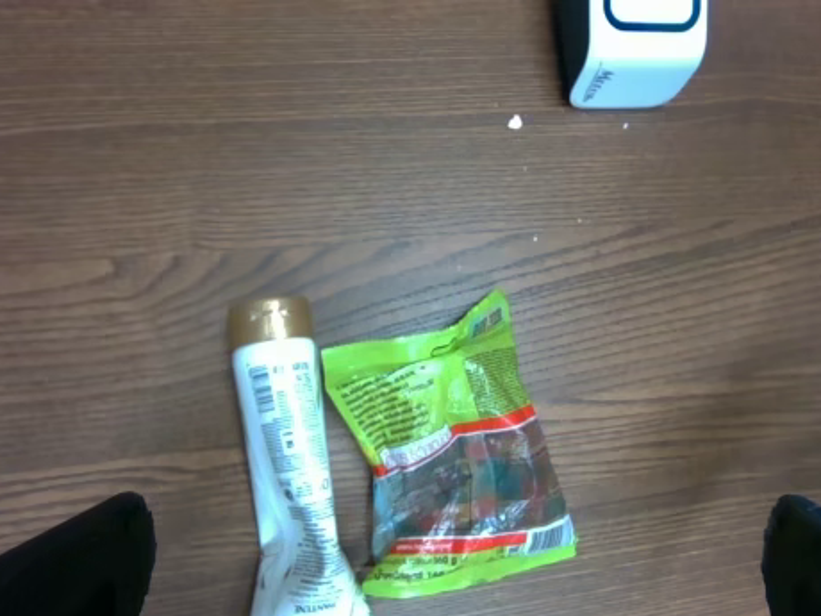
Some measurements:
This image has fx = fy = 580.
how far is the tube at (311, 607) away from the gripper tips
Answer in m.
0.250 metres

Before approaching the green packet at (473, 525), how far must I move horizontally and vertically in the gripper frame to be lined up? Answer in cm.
right: 1.4 centimetres; down: 18.4 centimetres

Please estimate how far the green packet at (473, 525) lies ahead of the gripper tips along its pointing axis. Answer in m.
0.183 metres

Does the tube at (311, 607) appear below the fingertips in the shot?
yes

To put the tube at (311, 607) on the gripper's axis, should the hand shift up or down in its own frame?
down

